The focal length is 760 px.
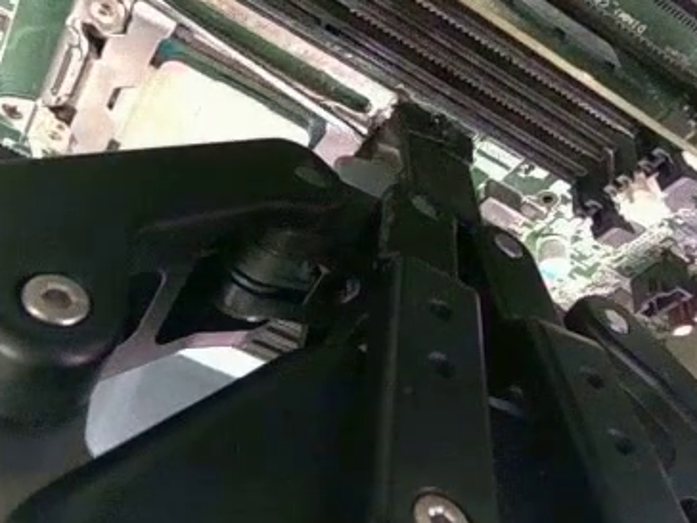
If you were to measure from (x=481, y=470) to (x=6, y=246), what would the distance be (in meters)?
0.05

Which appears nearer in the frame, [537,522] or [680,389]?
[537,522]

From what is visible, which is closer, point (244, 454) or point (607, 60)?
point (244, 454)

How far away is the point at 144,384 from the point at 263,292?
6.20 inches

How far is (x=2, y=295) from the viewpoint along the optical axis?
0.07 m

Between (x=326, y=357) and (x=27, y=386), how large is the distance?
0.03m

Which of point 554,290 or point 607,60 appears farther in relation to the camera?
point 554,290

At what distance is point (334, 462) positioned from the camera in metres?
0.07

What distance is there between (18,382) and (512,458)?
5.1cm

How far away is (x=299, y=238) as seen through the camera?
110 mm

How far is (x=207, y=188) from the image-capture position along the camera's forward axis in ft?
0.32

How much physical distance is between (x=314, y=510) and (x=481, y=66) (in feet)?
0.38

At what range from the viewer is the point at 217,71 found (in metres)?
0.17

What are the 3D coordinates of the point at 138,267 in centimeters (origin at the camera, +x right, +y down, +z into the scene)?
(-2.4, 0.1, 8.7)

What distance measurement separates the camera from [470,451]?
7.3cm

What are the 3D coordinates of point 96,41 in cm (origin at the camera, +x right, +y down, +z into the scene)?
(-5.8, -5.1, 17.2)

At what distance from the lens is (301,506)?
2.70 inches

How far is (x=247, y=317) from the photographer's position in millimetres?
108

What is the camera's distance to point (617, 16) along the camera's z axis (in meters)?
0.15

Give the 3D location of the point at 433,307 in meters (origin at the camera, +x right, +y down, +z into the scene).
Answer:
(0.010, 0.005, 0.092)

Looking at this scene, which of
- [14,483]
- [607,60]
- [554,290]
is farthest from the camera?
[554,290]

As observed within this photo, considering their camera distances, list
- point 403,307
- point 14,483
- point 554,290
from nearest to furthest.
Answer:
point 14,483 → point 403,307 → point 554,290

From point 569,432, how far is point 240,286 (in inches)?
1.89
